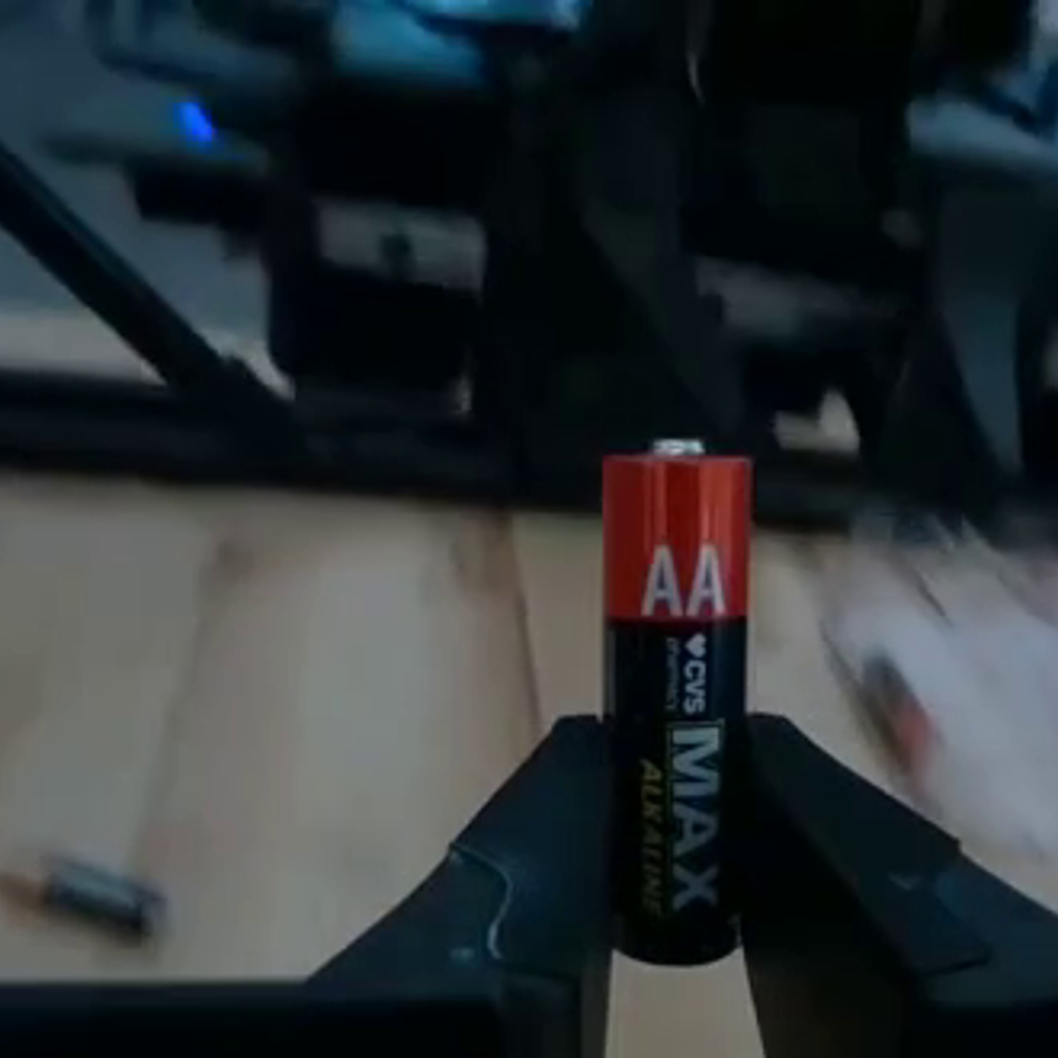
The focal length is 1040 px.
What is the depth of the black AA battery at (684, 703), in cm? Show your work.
Actual size ≈ 1.3 cm
Edges: (604, 703), (745, 703)
Size in the image = 745 - 604 = 141 px
Depth = focal length · actual size / size in the image = 1040 · 1.3 / 141 = 9.6 cm
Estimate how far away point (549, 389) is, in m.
0.182
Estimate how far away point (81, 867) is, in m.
0.307
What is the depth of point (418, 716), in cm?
39.7
